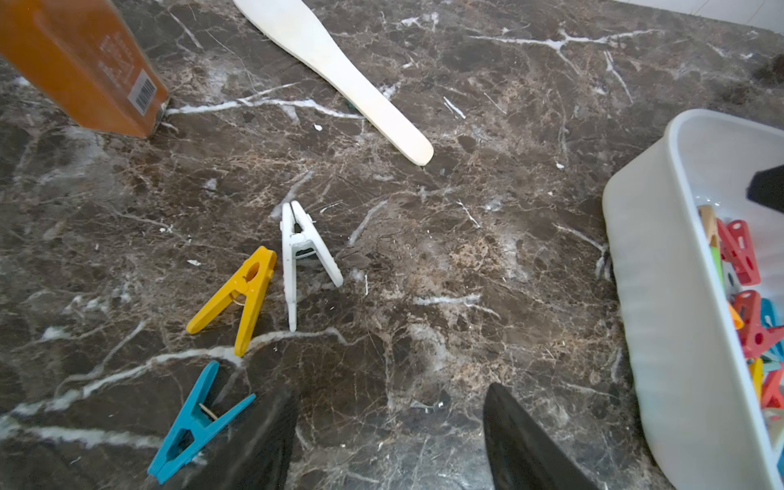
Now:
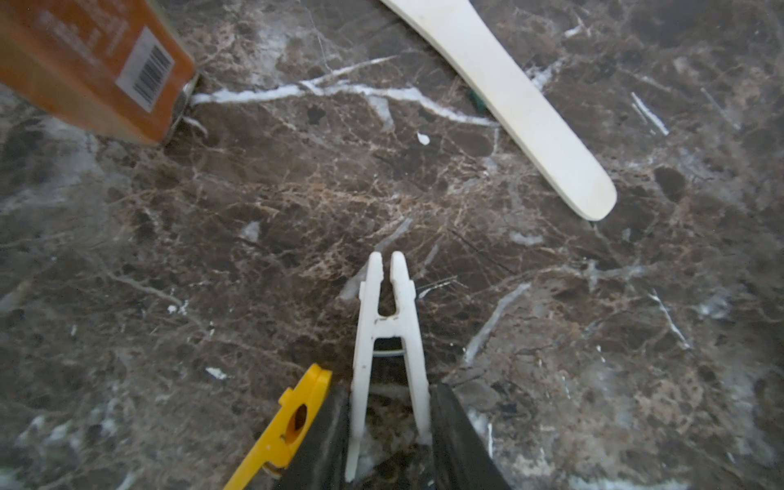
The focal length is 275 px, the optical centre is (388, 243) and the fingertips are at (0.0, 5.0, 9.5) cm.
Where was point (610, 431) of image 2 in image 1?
[436, 272]
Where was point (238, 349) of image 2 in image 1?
[207, 248]
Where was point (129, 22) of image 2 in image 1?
[135, 66]
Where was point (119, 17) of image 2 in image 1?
[130, 63]
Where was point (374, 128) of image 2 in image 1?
[286, 122]
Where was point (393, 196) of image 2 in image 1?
[300, 159]
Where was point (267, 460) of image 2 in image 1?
[234, 289]
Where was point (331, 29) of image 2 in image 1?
[256, 69]
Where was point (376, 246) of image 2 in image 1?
[291, 187]
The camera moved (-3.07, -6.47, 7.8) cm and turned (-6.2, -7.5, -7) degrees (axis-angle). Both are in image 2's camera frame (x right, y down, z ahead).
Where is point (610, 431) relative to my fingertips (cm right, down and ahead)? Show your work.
Match in image 1: (436, 272)
Lens distortion: small
With the camera's turn undone = (436, 272) rotated by (6.2, 7.5, 7) degrees = (471, 251)
Parallax in y = 251 - 431 = -180 px
Pixels from centre = 251 - 243 = 8 px
Depth = (focal length * move down - pixels from centre * move ahead) / parallax = (275 * (-6.47) - 8 * 7.8) / (-180) = (-1779.25 - 62.4) / (-180) = -1841.65 / (-180) = 10.2 cm
Right of the camera ~ 8.3 cm
Down from the camera ~ 6.5 cm
From the fingertips = (right, down, depth) - fingertips = (8.3, 6.5, 10.2) - (0.0, 5.0, 9.5) = (8.3, 1.5, 0.7) cm
Between the fingers? no
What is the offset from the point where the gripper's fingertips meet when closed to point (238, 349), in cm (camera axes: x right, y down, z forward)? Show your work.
Match in image 1: (207, 248)
Lens distortion: small
With the camera's turn undone = (207, 248) rotated by (6.2, 7.5, 7) degrees = (256, 200)
Parallax in y = 200 - 349 = -149 px
Pixels from centre = 200 - 243 = -43 px
Depth = (focal length * move down - pixels from centre * move ahead) / parallax = (275 * (-6.47) - (-43) * 7.8) / (-149) = (-1779.25 - (-335.4)) / (-149) = -1443.85 / (-149) = 9.7 cm
Right of the camera ~ -5.3 cm
Down from the camera ~ 3.5 cm
From the fingertips = (right, down, depth) - fingertips = (-5.3, 3.5, 9.7) - (0.0, 5.0, 9.5) = (-5.3, -1.5, 0.2) cm
Between the fingers? no
